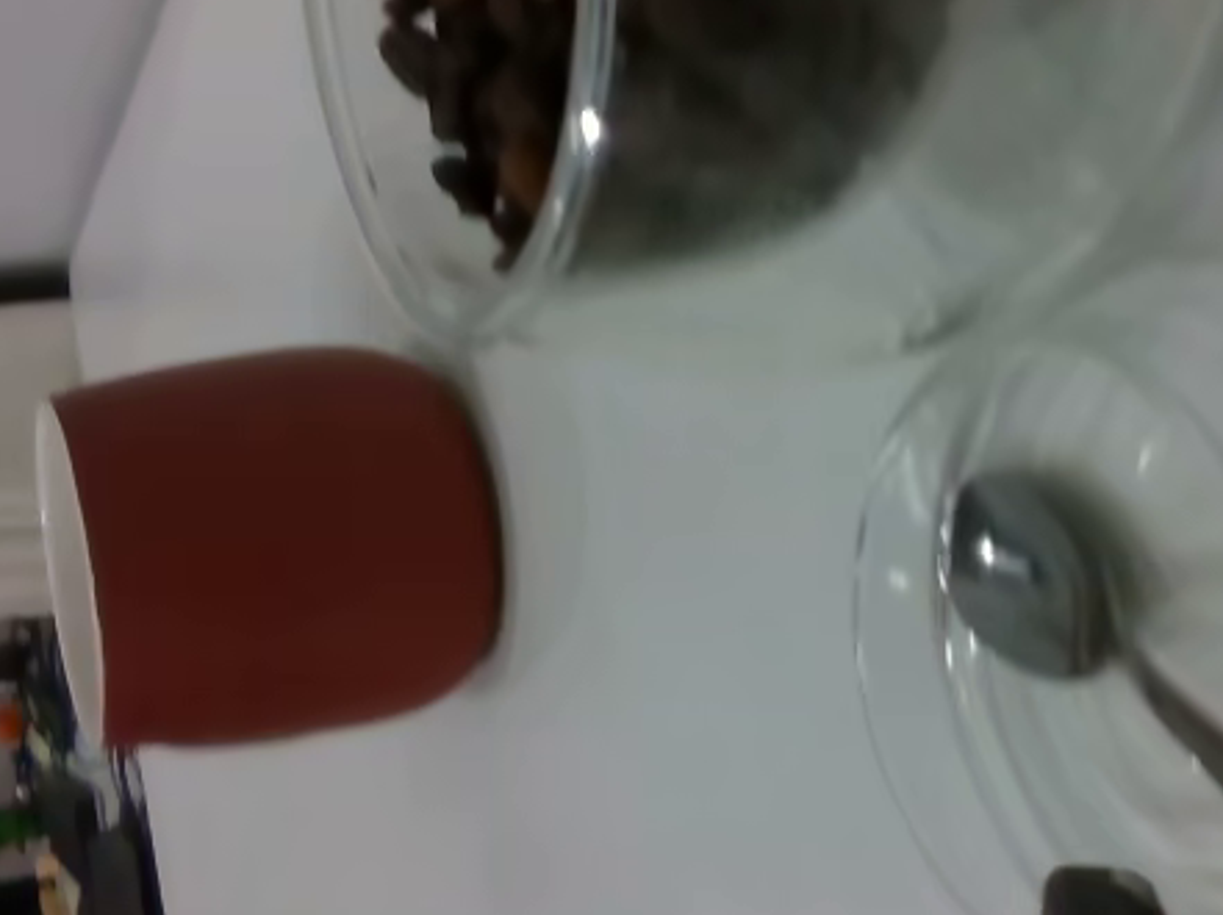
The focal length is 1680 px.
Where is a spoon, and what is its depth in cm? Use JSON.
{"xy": [1038, 578], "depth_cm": 20.9}
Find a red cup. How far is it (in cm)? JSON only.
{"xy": [275, 525], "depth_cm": 36.0}
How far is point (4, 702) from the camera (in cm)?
225.5
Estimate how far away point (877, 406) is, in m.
0.247
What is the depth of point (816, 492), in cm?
26.5
